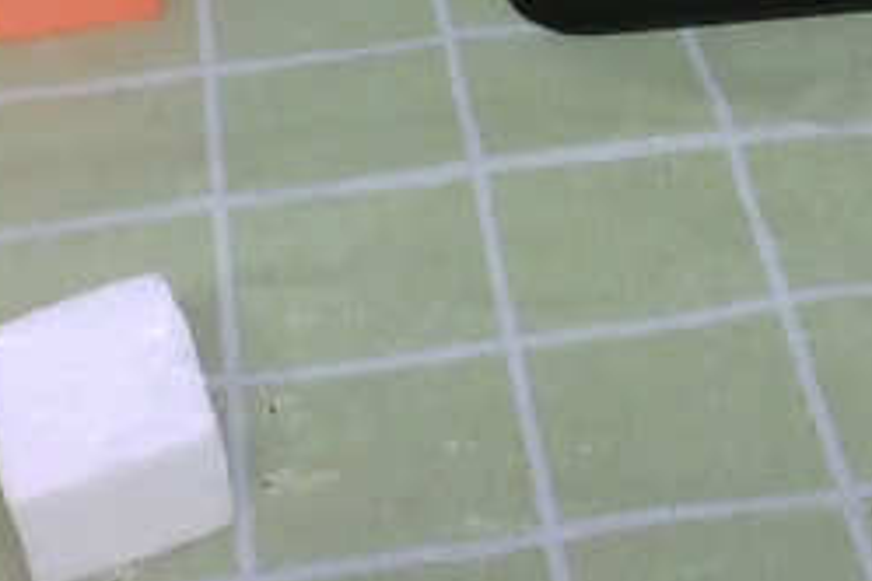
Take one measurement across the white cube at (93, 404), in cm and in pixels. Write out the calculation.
Real size ≈ 4.5 cm
Edges: (59, 302), (144, 554)
Apparent size = √((144 − 59)² + (554 − 302)²) = 266 px
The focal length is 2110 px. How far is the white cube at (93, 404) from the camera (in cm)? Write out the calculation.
Depth = focal length × real size ÷ apparent size = 2110 × 4.5 ÷ 266 = 35.7 cm
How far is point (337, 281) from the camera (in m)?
0.41
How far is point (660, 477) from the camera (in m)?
0.37
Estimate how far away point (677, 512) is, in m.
0.36
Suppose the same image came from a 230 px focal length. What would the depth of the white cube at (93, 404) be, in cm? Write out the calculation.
Depth = focal length × real size ÷ apparent size = 230 × 4.5 ÷ 266 = 3.9 cm
